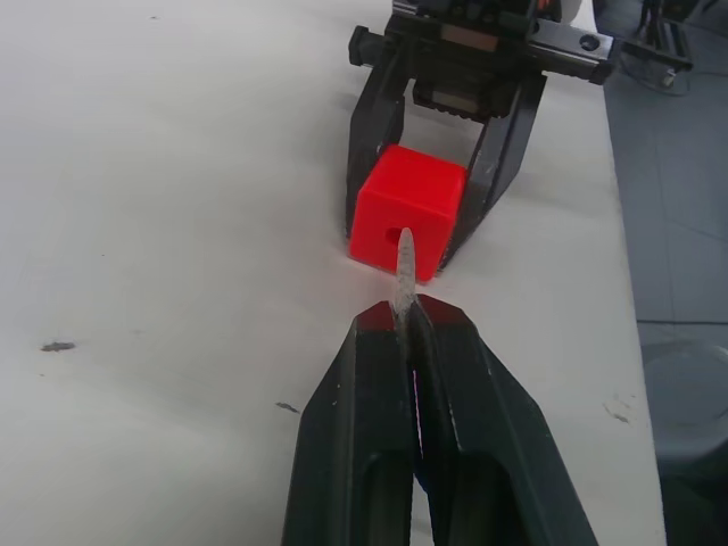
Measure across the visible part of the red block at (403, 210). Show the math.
Actual span ≈ 2.9 cm
Edges: (359, 196), (453, 227)
Apparent span = √((453 − 359)² + (227 − 196)²) = 99 px
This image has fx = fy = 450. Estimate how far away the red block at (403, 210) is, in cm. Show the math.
Depth = focal length × actual span ÷ apparent span = 450 × 2.9 ÷ 99 = 13.2 cm
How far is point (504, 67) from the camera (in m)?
0.15
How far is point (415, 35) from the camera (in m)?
0.15
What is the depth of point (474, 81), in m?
0.16
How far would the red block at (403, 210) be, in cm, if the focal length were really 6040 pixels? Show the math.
Depth = focal length × actual span ÷ apparent span = 6040 × 2.9 ÷ 99 = 176.9 cm
